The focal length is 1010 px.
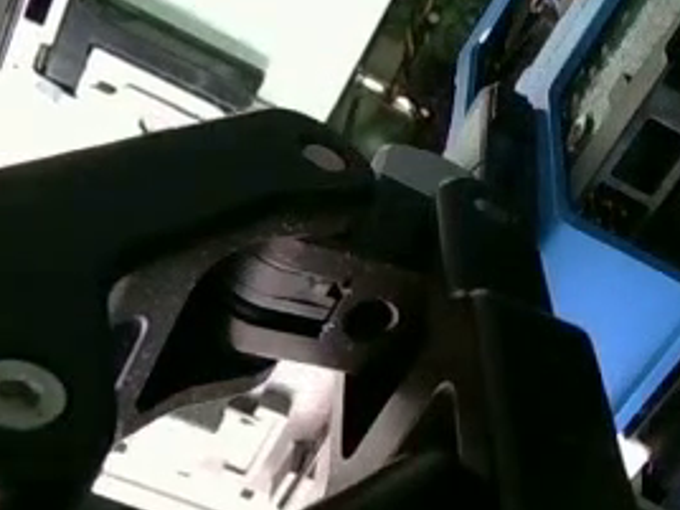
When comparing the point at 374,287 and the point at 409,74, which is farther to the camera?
the point at 409,74

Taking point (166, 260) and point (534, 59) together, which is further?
point (534, 59)

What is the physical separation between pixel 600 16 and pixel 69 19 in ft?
0.629

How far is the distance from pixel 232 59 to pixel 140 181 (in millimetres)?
222

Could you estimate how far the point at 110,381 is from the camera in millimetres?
77

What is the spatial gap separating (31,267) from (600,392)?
1.96 inches

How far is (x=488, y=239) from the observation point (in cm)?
11.1

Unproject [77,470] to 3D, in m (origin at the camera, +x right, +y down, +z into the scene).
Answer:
(-0.017, 0.014, 0.071)

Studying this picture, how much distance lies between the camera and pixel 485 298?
0.097 m

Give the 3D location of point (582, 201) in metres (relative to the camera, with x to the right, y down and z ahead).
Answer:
(0.033, -0.007, 0.133)

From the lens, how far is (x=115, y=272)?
8.7 cm

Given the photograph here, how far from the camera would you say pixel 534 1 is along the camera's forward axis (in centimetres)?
20.8

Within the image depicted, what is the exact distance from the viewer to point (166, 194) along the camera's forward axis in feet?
0.319

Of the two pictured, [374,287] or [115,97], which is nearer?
[374,287]

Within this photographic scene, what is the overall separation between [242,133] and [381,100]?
12.82 inches

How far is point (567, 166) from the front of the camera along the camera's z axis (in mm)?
141

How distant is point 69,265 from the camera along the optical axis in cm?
8.5

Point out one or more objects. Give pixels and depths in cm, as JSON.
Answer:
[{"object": "blue carrier", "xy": [597, 298], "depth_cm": 12.8}]
